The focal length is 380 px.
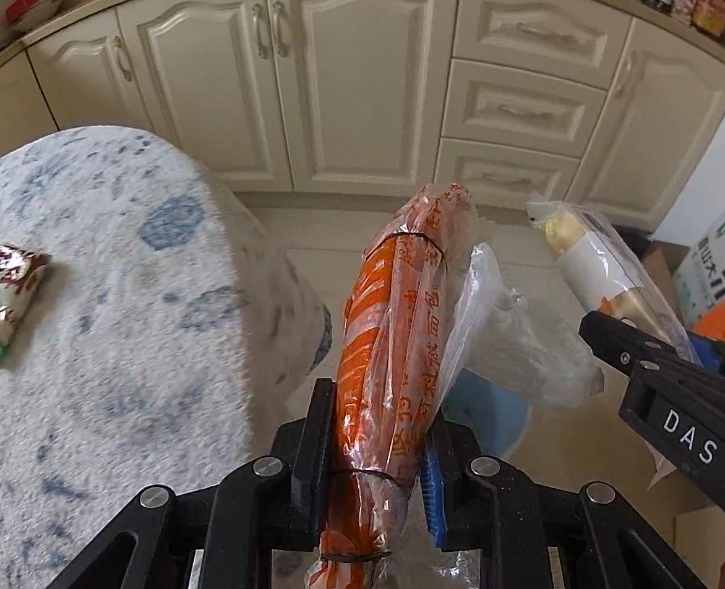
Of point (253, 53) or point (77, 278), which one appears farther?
point (253, 53)

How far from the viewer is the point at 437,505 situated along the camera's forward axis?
0.070 meters

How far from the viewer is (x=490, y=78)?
0.706 meters

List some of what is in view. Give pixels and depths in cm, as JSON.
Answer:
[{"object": "orange bag", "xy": [395, 345], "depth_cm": 10.5}, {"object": "desk", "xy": [80, 357], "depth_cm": 13.3}, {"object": "bin", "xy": [494, 407], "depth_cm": 66.3}]

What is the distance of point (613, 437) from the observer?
729 mm

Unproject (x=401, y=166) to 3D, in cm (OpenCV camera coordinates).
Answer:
(9.8, -32.6, 94.7)

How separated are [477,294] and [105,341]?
0.148m

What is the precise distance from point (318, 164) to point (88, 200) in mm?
824

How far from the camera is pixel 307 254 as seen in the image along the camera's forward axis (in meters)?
1.023

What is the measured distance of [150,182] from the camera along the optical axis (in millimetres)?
196

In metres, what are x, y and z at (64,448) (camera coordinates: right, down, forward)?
(-0.119, 0.061, 0.110)

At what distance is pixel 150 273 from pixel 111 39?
931 millimetres

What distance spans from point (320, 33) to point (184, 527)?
83.7cm

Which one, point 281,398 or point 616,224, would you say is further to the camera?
point 616,224

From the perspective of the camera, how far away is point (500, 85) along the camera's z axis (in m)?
0.715

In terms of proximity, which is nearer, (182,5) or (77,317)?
(77,317)

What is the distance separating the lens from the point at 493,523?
60 millimetres

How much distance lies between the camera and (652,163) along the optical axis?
2.570 feet
